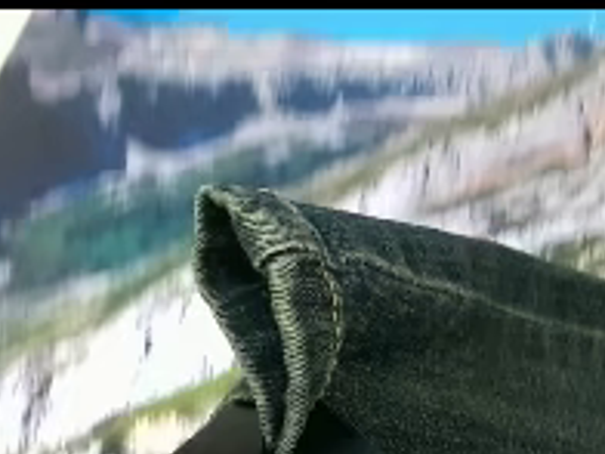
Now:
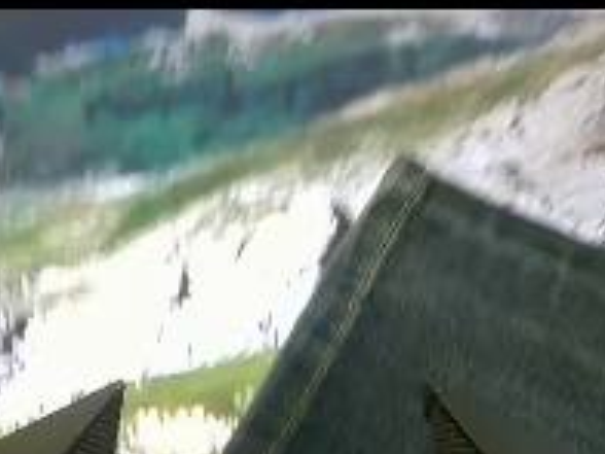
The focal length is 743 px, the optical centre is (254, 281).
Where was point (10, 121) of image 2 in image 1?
[17, 252]
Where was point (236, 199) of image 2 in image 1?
[177, 280]
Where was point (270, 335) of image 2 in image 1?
[207, 370]
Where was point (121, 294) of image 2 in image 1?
[105, 357]
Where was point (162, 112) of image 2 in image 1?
[115, 231]
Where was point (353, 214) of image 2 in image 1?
hidden
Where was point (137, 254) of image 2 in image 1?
[112, 329]
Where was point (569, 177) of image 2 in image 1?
hidden
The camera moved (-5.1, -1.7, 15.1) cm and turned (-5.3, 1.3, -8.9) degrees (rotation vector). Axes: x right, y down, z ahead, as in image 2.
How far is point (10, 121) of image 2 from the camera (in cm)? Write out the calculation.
Same point in image 1: (17, 252)
Lens distortion: small
Without the rotation = (17, 252) rotated by (5.3, -1.3, 8.9) degrees = (9, 144)
Parallax in y = 144 − 121 = 23 px
Pixels from centre = 144 − 281 = -137 px
Depth = (focal length × move down − pixels from centre × move ahead) ÷ parallax = (743 × (-1.7) − (-137) × 15.1) ÷ 23 = (-1263.1 − (-2068.7)) ÷ 23 = 805.6 ÷ 23 = 35.0 cm
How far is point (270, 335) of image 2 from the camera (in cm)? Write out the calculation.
Same point in image 1: (207, 370)
Lens distortion: small
Without the rotation = (207, 370) rotated by (5.3, -1.3, 8.9) degrees = (183, 292)
Parallax in x = 183 − 270 = -87 px
Pixels from centre = 183 − 254 = -71 px
Depth = (focal length × move right − pixels from centre × move ahead) ÷ parallax = (743 × (-5.1) − (-71) × 15.1) ÷ (-87) = (-3789.3 − (-1072.1)) ÷ (-87) = -2717.2 ÷ (-87) = 31.2 cm
